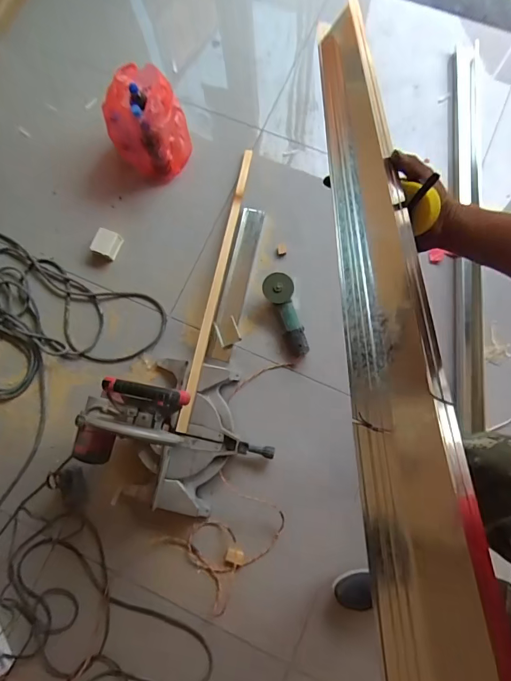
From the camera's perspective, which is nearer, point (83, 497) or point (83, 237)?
point (83, 497)

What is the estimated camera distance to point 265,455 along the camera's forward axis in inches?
48.67

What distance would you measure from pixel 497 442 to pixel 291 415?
0.697m

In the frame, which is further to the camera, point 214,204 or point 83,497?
point 214,204

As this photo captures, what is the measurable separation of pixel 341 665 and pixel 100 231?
60.62 inches

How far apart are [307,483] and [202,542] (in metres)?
0.368

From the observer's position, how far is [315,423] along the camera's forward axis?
51.02 inches

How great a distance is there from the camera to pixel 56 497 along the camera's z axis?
1.243m

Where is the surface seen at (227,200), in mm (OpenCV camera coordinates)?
(-105, -522, 1497)

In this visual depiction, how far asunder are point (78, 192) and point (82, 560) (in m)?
1.204

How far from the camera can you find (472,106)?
1.926 meters

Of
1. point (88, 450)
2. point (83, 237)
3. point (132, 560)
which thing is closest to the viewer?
point (88, 450)

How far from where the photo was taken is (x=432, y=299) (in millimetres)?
1273

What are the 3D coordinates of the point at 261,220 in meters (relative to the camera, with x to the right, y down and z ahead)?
(0.022, -0.433, 1.445)

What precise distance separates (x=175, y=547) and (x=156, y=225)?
1.066 meters

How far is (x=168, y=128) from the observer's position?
1301mm

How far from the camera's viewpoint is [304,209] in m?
1.483

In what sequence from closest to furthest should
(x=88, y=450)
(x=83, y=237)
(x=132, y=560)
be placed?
(x=88, y=450), (x=132, y=560), (x=83, y=237)

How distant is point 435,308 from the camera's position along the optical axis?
1.284 metres

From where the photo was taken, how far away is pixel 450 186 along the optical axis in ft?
5.947

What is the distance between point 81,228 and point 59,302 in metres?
0.267

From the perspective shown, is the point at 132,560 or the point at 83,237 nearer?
the point at 132,560

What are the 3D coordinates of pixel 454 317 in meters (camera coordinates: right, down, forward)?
(0.643, -0.075, 1.298)
